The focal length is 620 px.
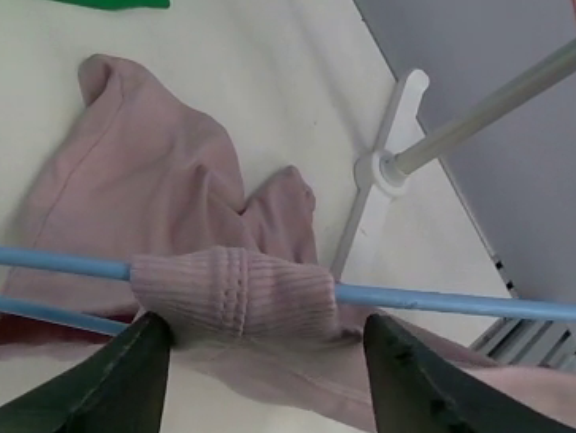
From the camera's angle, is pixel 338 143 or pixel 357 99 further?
pixel 357 99

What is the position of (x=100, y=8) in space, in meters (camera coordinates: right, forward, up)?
(-0.163, 0.544, 0.180)

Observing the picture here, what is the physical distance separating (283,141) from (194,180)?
14.7 centimetres

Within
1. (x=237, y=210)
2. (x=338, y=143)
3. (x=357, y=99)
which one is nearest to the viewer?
(x=237, y=210)

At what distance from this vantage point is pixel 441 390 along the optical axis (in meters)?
0.095

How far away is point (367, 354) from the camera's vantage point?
0.149 m

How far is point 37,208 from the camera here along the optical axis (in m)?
0.432

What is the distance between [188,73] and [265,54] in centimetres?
11.2

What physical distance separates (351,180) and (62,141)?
1.008 ft

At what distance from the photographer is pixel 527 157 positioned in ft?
2.590

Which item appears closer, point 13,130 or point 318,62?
point 13,130

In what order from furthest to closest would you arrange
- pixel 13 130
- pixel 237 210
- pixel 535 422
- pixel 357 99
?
pixel 357 99
pixel 237 210
pixel 13 130
pixel 535 422

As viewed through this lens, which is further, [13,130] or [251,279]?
[13,130]

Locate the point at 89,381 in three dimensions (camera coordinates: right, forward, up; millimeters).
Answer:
(-32, 99, -27)

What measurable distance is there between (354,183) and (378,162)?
1.30 inches

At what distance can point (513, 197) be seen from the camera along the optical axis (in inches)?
32.19

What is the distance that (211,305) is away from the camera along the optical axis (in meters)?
0.138

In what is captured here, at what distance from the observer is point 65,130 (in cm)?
47.8

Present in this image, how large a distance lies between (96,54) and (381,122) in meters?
0.349

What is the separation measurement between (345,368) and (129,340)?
0.212 feet

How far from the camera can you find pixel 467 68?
807mm

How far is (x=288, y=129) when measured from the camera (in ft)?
2.082

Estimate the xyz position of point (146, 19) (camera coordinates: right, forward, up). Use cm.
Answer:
(-12.9, 57.3, 17.9)
